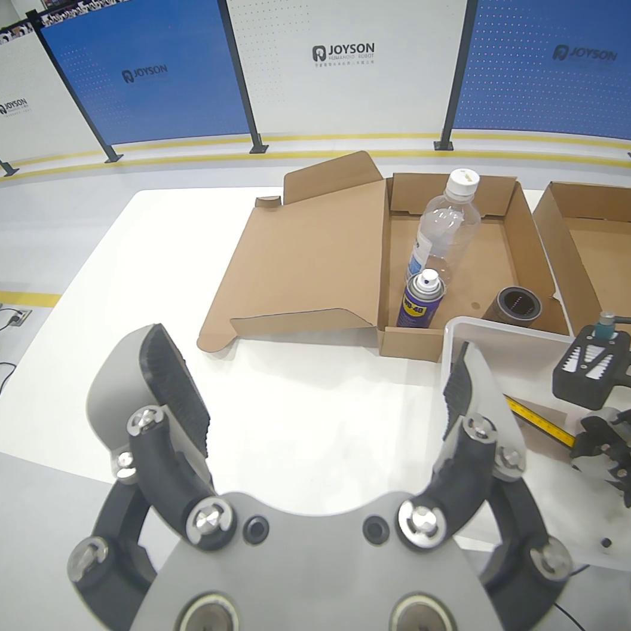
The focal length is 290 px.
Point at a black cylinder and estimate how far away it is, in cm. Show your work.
Pixel: (515, 303)
Opposite edges: (493, 300), (540, 312)
Span in pixels = sqrt((540 - 493)^2 + (312 - 300)^2) = 49 px
True span: about 5.4 cm
Distance = focal length * true span / span in pixels = 290 * 5.4 / 49 = 32.0 cm
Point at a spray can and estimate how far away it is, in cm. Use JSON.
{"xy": [420, 299], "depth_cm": 31.9}
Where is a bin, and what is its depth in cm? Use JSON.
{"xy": [475, 326], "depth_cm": 29.8}
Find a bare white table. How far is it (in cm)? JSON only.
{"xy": [310, 381], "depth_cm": 38.4}
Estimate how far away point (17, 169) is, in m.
2.847
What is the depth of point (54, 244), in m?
2.000
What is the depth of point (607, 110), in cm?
169.1
